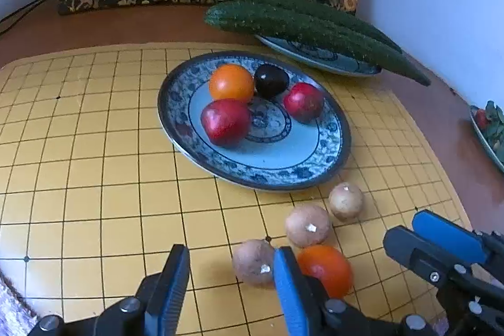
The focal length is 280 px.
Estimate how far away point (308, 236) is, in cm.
14.0
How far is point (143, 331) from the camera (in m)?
0.07
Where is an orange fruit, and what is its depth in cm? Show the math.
Position in the image: (231, 83)
Endpoints: (209, 79), (254, 85)
Apparent size = √((254 − 209)² + (85 − 79)²) = 45 px
Physical size ≈ 3.2 cm
Depth = focal length × physical size / apparent size = 280 × 3.2 / 45 = 19.9 cm
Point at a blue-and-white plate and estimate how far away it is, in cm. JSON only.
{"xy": [286, 163], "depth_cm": 18.7}
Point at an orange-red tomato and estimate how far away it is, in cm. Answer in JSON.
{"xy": [326, 270], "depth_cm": 12.3}
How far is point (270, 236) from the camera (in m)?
0.16
